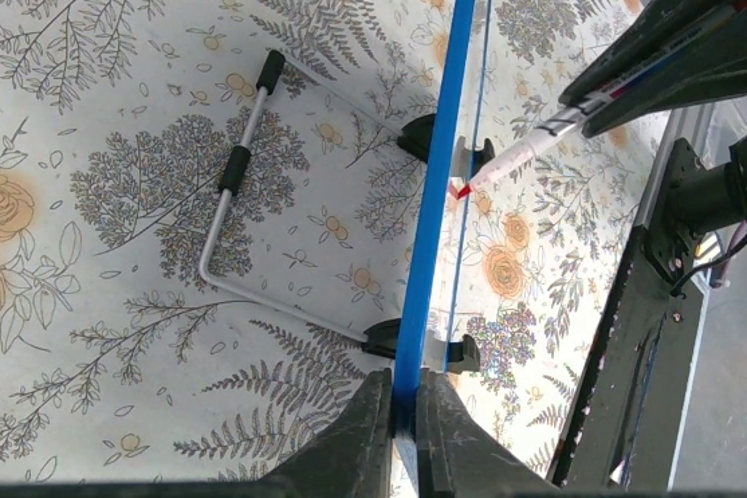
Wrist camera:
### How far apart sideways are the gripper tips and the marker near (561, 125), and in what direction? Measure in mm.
58 to the right

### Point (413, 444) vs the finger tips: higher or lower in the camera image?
lower

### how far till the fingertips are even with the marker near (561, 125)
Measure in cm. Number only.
12.2

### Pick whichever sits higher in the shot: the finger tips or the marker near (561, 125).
the marker near (561, 125)

